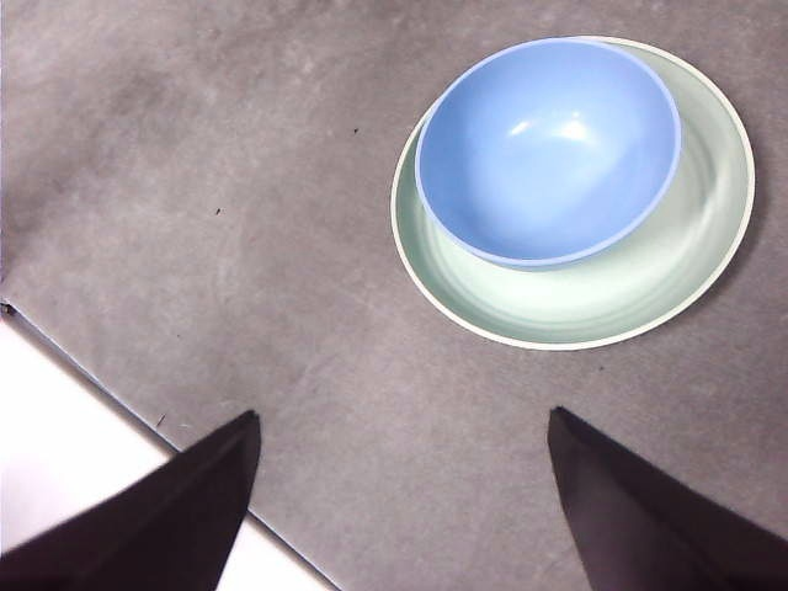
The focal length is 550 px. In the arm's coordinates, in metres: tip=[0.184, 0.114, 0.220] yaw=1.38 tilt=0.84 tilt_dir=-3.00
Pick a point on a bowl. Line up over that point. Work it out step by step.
Bowl: at (548, 148)
Where the gripper would land: (532, 491)
Offset right in the image ≈ 0.030 m
Offset up in the image ≈ 0.209 m
Image right, in the arm's axes = (cos(yaw), sin(yaw)) = (cos(1.38), sin(1.38)) = (0.190, 0.982)
Image up, in the arm's axes = (-sin(yaw), cos(yaw)) = (-0.982, 0.190)
Move = offset right × image right + offset up × image up = 0.030 × (0.190, 0.982) + 0.209 × (-0.982, 0.190) = (-0.200, 0.069) m
New position = tip + move = (0.184, 0.114) + (-0.200, 0.069) = (-0.016, 0.183) m
Length of the move = √((-0.200)² + 0.069²) = 0.212 m
Lined up already (within 0.02 m)? 0.212 ≥ 0.02, so no
